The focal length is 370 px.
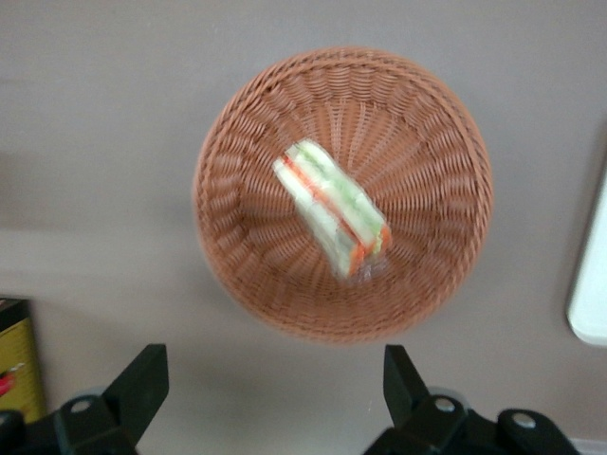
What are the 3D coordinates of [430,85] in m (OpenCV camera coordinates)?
(0.113, -0.134, 0.334)

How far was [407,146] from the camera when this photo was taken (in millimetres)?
386

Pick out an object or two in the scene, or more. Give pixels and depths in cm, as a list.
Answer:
- sandwich [334, 209]: 31.7 cm
- basket [238, 257]: 40.5 cm

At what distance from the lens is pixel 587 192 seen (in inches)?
15.53

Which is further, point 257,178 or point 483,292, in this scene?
point 483,292

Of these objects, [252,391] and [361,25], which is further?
[252,391]

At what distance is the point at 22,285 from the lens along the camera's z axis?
1.512 feet

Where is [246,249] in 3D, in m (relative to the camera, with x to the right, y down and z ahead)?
(-0.068, 0.020, 0.416)

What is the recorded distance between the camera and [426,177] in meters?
0.390

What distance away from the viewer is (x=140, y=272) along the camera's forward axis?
447 mm

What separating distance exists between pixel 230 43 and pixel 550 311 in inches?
18.42

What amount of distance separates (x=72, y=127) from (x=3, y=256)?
0.190 m

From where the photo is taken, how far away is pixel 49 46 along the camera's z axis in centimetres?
39.2

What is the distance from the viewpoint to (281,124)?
0.385 meters

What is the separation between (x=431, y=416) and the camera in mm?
99

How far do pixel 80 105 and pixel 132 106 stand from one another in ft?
0.195

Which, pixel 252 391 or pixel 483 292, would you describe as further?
pixel 252 391

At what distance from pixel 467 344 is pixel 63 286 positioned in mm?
505
